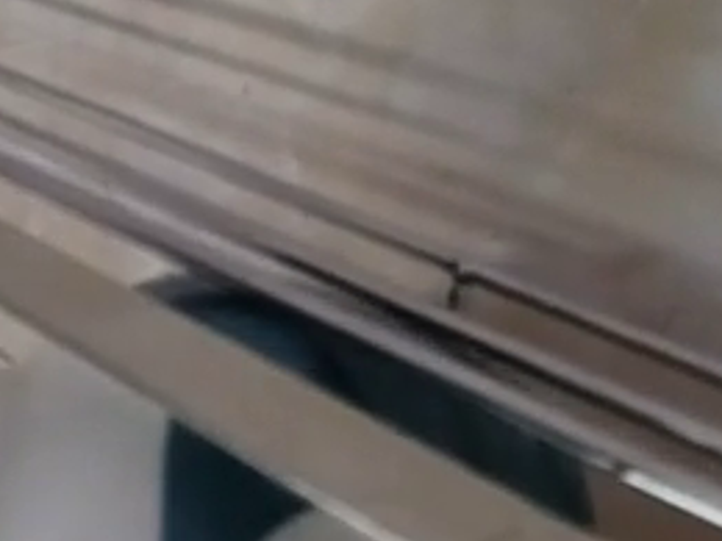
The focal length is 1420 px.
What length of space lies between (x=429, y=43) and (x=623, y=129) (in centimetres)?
4.0

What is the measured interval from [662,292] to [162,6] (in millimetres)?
121

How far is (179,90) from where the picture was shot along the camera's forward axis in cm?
28.7

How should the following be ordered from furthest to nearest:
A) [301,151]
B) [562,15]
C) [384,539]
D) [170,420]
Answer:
1. [301,151]
2. [562,15]
3. [170,420]
4. [384,539]

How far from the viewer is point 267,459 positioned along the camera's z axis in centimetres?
13.0

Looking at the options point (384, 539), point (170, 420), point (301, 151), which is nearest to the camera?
point (384, 539)

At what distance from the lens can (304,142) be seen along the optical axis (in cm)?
26.8

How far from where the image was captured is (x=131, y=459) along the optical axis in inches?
5.65

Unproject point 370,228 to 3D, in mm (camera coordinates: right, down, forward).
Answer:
(2, -8, 259)

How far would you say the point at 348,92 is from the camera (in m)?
0.257

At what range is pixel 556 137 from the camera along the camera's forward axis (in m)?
0.231

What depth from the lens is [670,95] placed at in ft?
0.708

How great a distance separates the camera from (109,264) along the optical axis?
1.034ft

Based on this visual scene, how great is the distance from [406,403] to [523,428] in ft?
0.046

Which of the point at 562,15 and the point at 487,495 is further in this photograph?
the point at 562,15

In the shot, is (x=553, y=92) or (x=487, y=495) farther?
(x=553, y=92)

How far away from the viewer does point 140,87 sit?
11.57 inches

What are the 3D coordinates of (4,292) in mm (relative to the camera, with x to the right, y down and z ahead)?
(-38, 3, 149)

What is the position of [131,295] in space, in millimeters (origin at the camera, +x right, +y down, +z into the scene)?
(-25, 3, 153)

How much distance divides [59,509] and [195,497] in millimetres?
15

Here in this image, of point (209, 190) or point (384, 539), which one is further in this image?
point (209, 190)

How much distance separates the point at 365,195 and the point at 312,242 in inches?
0.68

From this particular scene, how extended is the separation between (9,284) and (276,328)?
3.2 centimetres
